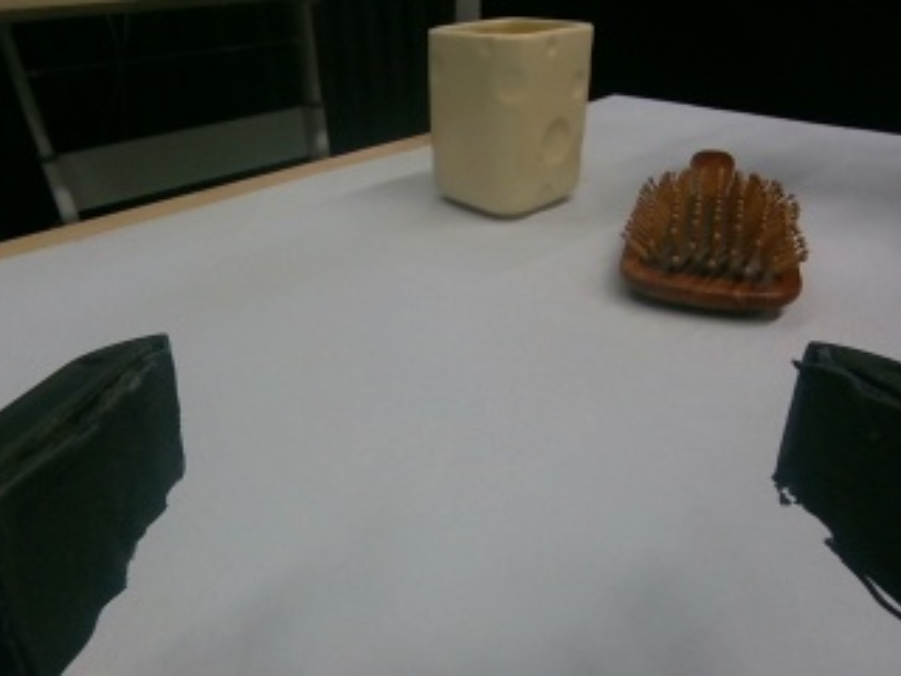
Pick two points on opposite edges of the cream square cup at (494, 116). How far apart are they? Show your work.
True size ≈ 9.8 cm
Edge pixels: (432, 116), (584, 116)
Apparent size = 584 − 432 = 152 px
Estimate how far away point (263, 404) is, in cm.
24.8
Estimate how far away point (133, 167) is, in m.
1.673
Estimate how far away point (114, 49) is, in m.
1.601
